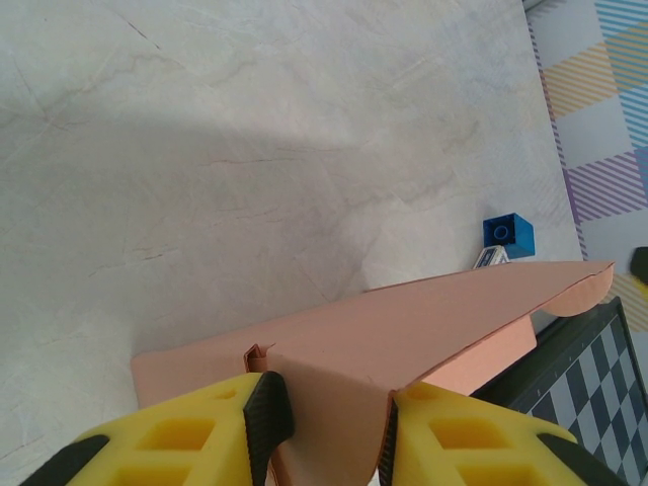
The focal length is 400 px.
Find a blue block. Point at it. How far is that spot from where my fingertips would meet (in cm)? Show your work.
Where the fingertips would meet: at (321, 394), depth ≈ 9.3 cm
Blue block: at (511, 232), depth ≈ 37.1 cm
Ahead = object depth − fingertip depth = 37.1 − 9.3 = 27.8 cm
Right of the fingertips ≈ 18.0 cm
Down from the fingertips ≈ -4.6 cm
Distance = √(ahead² + right² + down²) = √(27.8² + 18.0² + (-4.6)²) = 33.4 cm
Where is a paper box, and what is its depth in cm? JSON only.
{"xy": [449, 331], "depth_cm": 9.8}
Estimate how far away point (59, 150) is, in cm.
16.6
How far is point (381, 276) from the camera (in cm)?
28.0
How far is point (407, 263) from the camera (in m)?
0.301
